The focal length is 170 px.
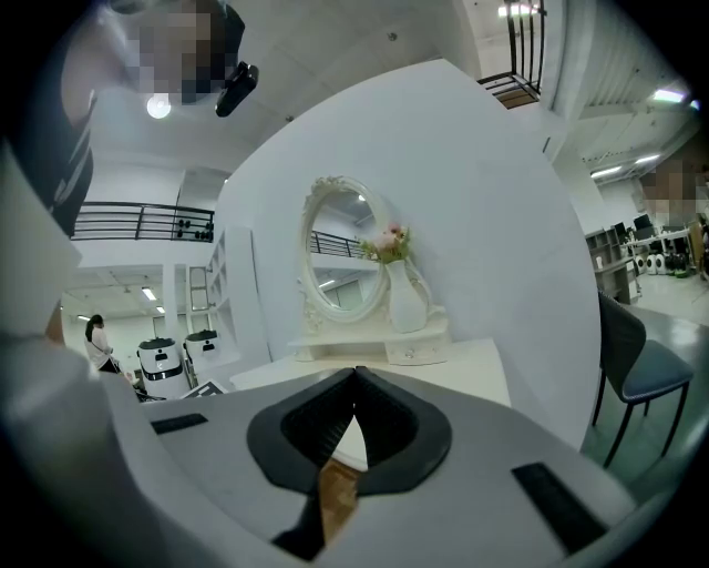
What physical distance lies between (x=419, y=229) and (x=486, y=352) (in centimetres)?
43.3

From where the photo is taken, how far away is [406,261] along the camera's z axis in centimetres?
45.7

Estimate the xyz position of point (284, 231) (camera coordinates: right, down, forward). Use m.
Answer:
(-0.476, -0.348, 1.033)

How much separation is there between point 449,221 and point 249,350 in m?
1.470

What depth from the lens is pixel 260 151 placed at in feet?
4.446

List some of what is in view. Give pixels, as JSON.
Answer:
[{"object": "oval mirror", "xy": [345, 261]}]

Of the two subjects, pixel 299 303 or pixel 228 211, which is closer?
pixel 299 303

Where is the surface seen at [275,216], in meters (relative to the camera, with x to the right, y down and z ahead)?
(-0.588, -0.488, 1.105)

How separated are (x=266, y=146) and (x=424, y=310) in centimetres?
199.0

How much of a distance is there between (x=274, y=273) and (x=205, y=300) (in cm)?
128.7

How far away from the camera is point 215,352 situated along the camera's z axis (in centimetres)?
171.1

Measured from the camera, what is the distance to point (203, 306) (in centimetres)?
153.3

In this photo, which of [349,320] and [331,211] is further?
[331,211]

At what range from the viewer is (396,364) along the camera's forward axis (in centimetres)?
44.7

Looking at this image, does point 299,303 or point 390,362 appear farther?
point 299,303

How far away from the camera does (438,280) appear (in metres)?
0.523

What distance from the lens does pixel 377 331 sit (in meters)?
0.570

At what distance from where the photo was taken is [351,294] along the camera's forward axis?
720 mm
